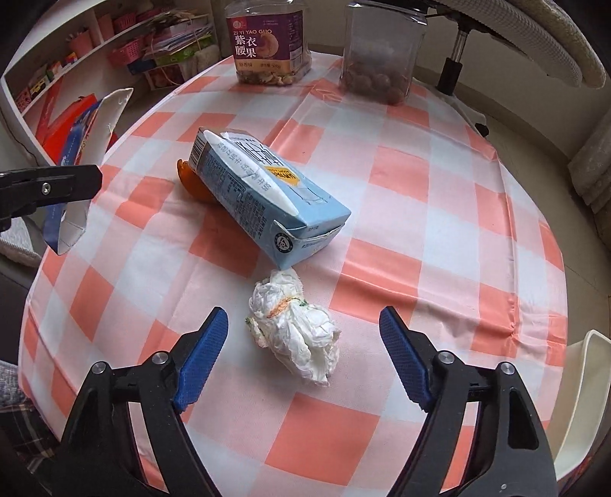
Estimate the real-world distance between the crumpled white tissue at (294, 333) and the light-blue milk carton at (264, 199). -> 6.8 cm
Which is nearer in depth, the point at (365, 231) or the light-blue milk carton at (264, 199)? -> the light-blue milk carton at (264, 199)
Identify the one closer to the camera: the orange peel at (191, 184) or the crumpled white tissue at (294, 333). -> the crumpled white tissue
Check: the point at (169, 319) nearer than 30 cm to camera? -> yes
Depth to the point at (411, 113), please. -> 24.0 cm
Can you see whether the point at (147, 120) or the point at (401, 346) is farther from the camera? -> the point at (147, 120)
